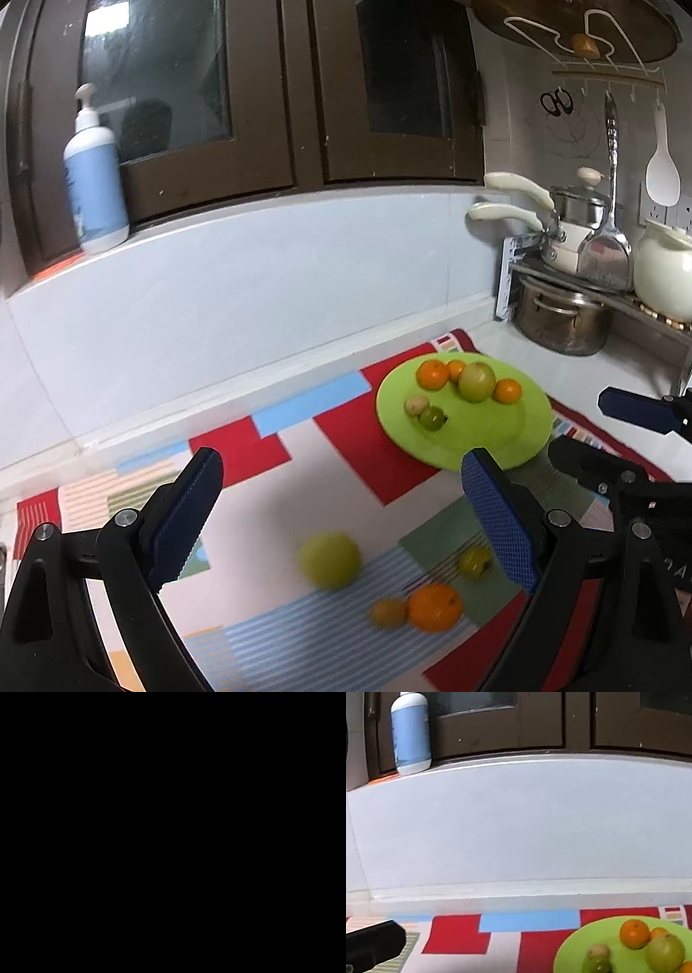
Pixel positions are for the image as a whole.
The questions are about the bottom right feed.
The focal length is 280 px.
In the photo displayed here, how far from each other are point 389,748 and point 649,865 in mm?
499

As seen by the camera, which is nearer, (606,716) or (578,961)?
(578,961)

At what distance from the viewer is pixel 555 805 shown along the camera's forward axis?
403 millimetres

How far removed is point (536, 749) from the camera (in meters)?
0.45

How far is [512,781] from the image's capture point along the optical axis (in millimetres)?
400

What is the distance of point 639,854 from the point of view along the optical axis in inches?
16.02

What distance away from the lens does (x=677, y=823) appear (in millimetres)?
385

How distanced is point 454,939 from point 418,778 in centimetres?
25.2

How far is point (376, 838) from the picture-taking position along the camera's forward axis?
0.45 metres

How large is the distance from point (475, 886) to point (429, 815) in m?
0.14

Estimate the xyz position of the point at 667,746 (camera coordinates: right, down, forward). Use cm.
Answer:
(23.6, -15.9, 41.3)

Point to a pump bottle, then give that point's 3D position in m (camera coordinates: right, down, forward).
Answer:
(411, 725), at (-0.171, -0.175, 0.400)

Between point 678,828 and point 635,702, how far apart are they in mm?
221

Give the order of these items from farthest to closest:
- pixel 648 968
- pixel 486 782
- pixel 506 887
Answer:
pixel 506 887 > pixel 486 782 > pixel 648 968

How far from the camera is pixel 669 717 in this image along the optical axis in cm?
40.1

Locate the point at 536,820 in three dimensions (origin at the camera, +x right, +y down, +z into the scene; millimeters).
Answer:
(25, -18, 412)

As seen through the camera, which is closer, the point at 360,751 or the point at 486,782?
the point at 486,782

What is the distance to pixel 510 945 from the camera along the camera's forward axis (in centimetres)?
37.4
